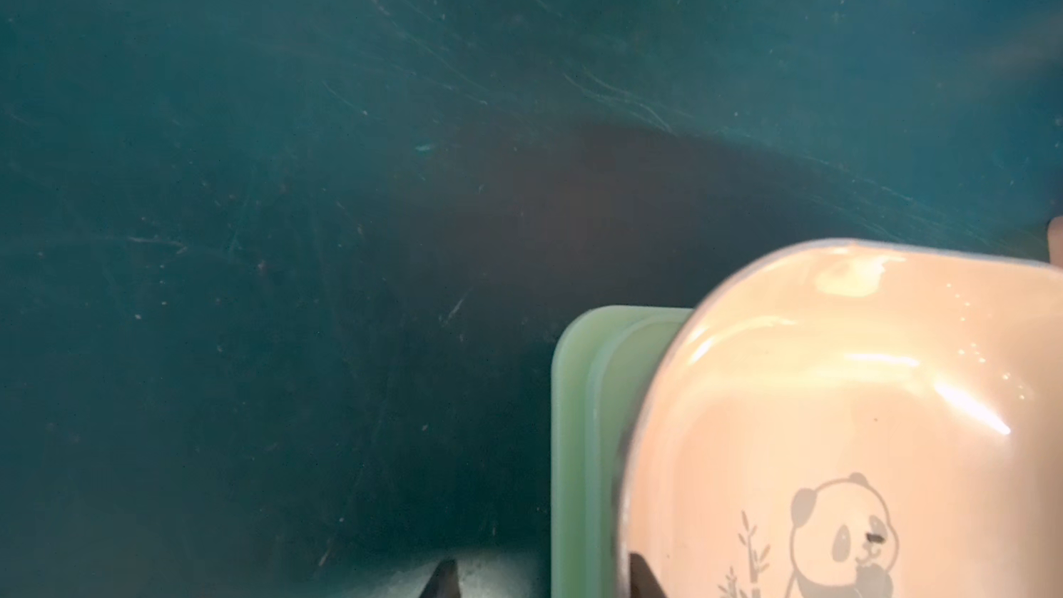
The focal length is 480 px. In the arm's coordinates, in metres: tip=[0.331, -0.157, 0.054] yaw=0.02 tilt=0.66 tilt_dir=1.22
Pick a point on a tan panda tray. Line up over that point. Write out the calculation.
Tan panda tray: pixel (906, 499)
Spot straight below the gripper: (497, 505)
Offset right in the image ≈ 0.123 m
Offset up in the image ≈ -0.001 m
Image right, in the arm's axes = (cos(yaw), sin(yaw)) = (cos(0.02), sin(0.02)) = (1.000, 0.020)
Image up, in the arm's axes = (-sin(yaw), cos(yaw)) = (-0.020, 1.000)
Move = offset right × image right + offset up × image up = 0.123 × (1.000, 0.020) + (-0.001) × (-0.020, 1.000) = (0.123, 0.001) m
Goal = tip + move = (0.331, -0.157) + (0.123, 0.001) = (0.454, -0.156) m
Distance to move = √(0.123² + 0.001²) = 0.123 m
Lined up already (within 0.02 m)? 0.123 ≥ 0.02, so no
